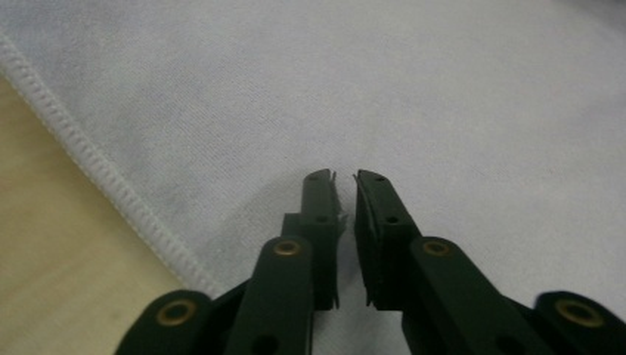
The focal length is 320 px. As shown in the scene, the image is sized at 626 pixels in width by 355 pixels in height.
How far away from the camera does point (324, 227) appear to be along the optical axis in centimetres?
7.7

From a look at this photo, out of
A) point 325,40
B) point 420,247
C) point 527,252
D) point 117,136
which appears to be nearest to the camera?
point 420,247

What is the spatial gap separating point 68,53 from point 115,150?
41 millimetres

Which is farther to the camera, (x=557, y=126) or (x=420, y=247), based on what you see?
(x=557, y=126)

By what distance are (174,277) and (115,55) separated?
0.268 ft

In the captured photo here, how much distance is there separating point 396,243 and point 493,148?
11.5cm

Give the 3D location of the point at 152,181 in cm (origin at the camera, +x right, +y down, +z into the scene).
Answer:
(-4.7, 0.1, 9.4)

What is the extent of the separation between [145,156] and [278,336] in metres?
0.07

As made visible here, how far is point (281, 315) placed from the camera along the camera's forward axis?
0.173 feet

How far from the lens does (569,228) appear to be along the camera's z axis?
13.9cm

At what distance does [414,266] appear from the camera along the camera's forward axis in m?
0.07

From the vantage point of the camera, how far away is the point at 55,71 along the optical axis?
0.333 ft

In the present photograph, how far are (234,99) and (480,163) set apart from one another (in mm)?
114

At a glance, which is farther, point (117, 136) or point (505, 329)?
point (117, 136)

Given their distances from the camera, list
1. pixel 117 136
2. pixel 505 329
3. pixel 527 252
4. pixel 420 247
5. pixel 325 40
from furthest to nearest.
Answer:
1. pixel 325 40
2. pixel 527 252
3. pixel 117 136
4. pixel 420 247
5. pixel 505 329

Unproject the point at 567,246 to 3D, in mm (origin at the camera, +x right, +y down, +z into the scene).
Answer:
(106, 28, 132)

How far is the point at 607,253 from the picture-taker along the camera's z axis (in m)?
0.14

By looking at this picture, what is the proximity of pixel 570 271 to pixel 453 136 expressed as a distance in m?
0.07

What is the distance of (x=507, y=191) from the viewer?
0.14 m

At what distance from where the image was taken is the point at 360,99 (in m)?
0.15

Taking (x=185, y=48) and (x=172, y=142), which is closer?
(x=172, y=142)

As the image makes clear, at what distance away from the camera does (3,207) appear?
9.8 centimetres

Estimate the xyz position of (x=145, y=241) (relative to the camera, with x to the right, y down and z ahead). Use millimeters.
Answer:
(-52, 20, 100)
